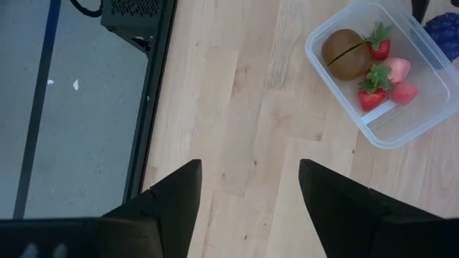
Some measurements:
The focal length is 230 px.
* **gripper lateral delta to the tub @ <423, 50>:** right 21.6 cm
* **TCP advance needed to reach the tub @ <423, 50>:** 19.1 cm
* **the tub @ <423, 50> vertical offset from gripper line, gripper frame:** up 5.2 cm
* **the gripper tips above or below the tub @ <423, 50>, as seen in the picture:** below
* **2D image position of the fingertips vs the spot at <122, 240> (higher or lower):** higher
